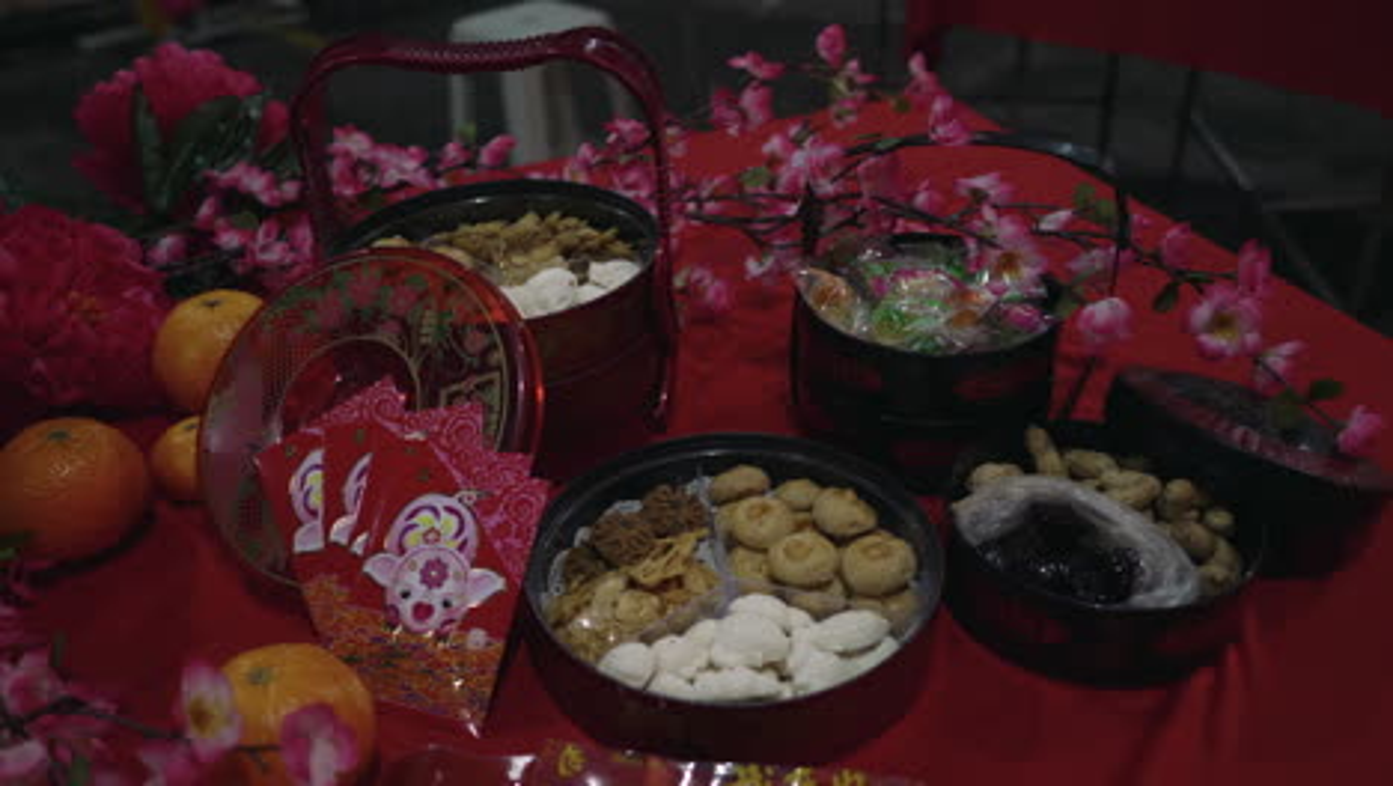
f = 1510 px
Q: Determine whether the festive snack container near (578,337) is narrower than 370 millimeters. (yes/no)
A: yes
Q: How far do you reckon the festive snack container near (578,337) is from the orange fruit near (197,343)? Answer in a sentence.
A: It's about 255 millimeters.
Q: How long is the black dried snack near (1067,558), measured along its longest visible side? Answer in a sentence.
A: I'd guess 76 millimeters.
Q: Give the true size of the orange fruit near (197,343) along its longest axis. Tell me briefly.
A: Roughly 75 millimeters at its longest.
